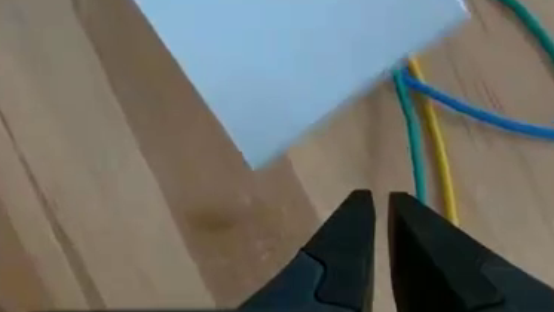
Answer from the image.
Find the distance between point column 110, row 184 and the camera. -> It's roughly 166mm from the lens.
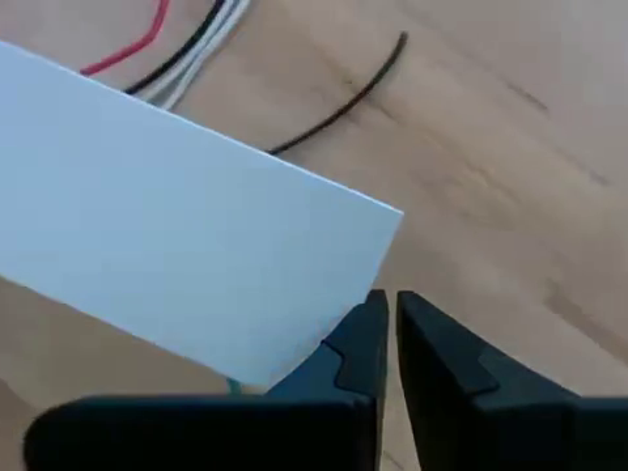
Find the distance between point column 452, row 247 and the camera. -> It's roughly 137mm from the lens.
